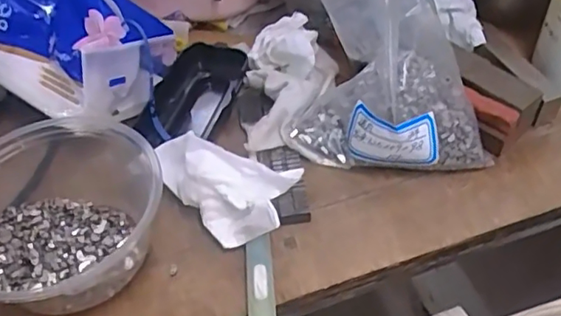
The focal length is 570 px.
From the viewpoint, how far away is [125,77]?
14.58 inches

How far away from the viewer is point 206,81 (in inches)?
16.81

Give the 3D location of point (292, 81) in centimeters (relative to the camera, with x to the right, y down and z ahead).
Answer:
(0.8, -5.0, 37.3)

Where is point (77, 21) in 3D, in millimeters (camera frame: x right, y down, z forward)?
(-129, -87, 364)

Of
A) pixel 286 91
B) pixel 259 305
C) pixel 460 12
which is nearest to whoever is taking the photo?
pixel 259 305

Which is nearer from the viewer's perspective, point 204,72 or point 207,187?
point 207,187

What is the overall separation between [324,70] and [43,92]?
19.1 centimetres

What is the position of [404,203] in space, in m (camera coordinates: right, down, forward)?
(0.076, 0.028, 0.346)

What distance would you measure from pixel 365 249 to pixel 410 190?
0.053 m

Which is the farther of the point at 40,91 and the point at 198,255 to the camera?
the point at 40,91

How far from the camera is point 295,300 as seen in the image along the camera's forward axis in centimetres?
31.2

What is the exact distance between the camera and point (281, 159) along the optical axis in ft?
1.192

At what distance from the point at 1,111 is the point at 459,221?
31.6cm

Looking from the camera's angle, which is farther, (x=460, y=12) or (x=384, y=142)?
(x=460, y=12)

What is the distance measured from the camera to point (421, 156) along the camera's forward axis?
0.337 metres

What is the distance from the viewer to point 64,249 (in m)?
0.311

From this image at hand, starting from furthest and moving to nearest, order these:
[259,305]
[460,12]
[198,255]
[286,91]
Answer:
1. [460,12]
2. [286,91]
3. [198,255]
4. [259,305]

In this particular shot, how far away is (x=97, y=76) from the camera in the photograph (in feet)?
1.148

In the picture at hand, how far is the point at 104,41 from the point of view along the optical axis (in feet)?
1.139

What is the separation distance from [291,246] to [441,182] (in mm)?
103

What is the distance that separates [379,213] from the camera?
343 mm

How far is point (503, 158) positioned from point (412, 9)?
0.361ft

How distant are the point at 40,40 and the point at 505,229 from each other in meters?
0.316
